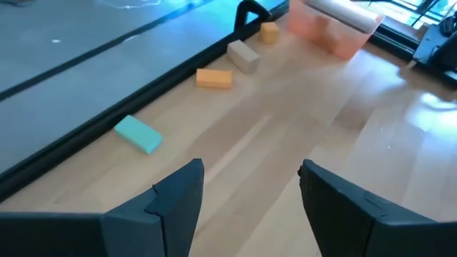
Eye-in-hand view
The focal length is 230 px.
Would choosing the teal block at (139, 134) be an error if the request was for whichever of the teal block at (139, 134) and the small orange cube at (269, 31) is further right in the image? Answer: Yes.
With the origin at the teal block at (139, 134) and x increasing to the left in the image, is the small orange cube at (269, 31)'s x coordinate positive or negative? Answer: Negative.
